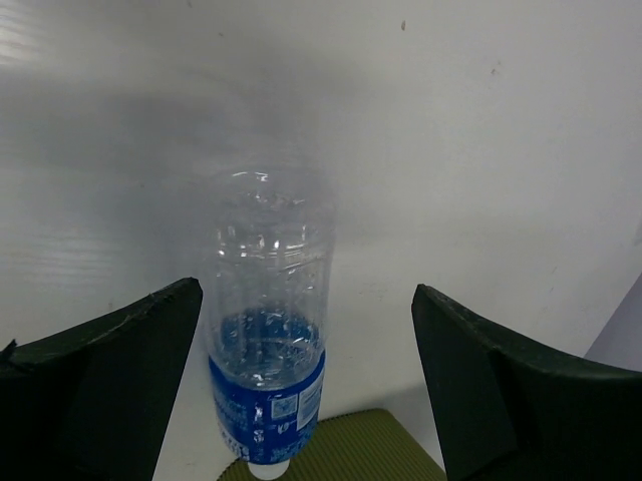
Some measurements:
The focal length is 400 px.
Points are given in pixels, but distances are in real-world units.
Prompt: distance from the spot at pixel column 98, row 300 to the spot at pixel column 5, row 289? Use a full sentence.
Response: In the real scene, the spot at pixel column 98, row 300 and the spot at pixel column 5, row 289 are separated by 0.036m, point to point.

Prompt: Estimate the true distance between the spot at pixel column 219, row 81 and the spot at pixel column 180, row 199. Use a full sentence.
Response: The straight-line distance between the spot at pixel column 219, row 81 and the spot at pixel column 180, row 199 is 0.056m.

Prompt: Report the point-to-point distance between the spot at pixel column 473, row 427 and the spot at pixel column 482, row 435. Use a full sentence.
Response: The 3D distance between the spot at pixel column 473, row 427 and the spot at pixel column 482, row 435 comes to 0.004m.

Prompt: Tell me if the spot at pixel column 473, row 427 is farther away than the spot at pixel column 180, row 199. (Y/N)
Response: N

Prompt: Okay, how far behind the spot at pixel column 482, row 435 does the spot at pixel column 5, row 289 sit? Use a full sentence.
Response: Taking the spot at pixel column 482, row 435 as the reference, the spot at pixel column 5, row 289 is farther away by 0.078m.

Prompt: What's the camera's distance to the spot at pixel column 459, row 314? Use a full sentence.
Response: From the lens, the spot at pixel column 459, row 314 is about 0.109m away.

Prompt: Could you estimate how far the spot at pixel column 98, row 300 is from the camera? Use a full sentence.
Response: The distance from the camera to the spot at pixel column 98, row 300 is 0.188m.

